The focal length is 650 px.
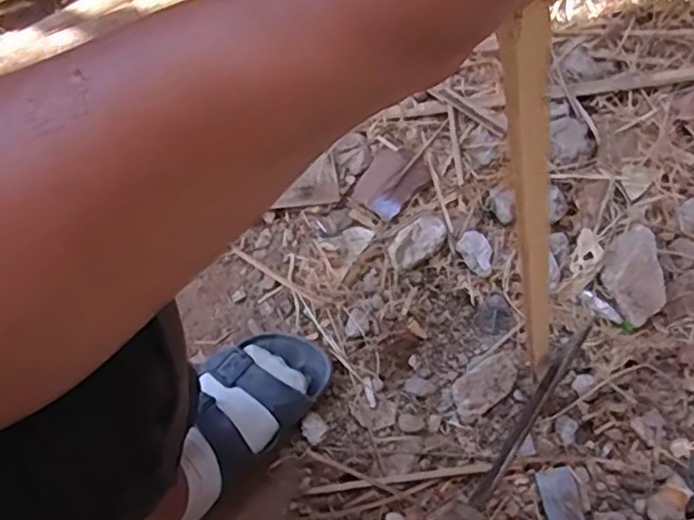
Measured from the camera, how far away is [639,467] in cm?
67.4

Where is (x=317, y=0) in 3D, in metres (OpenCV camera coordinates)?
(-0.008, -0.069, 0.173)

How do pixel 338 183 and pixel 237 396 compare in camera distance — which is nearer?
pixel 237 396

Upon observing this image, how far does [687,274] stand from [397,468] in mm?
392

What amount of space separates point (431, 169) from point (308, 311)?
0.715 feet

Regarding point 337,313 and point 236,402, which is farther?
point 337,313

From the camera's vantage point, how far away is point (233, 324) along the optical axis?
0.741 metres

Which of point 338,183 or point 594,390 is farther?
point 338,183

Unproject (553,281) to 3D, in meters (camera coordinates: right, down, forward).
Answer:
(0.232, 0.024, 0.715)

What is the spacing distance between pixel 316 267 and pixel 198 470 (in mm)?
246

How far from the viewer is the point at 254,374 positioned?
2.193ft

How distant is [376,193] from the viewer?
2.473ft

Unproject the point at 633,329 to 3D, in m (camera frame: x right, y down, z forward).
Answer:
(0.312, 0.076, 0.691)

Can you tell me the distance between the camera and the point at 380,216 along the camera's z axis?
2.458 feet

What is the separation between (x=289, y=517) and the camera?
68.1cm

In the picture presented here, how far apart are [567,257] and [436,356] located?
0.186 metres

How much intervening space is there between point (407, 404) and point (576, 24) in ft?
1.755

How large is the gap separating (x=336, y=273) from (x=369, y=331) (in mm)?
75

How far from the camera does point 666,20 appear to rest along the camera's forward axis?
0.819 meters

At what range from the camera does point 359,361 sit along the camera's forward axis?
0.693m

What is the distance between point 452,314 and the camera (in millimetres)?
751
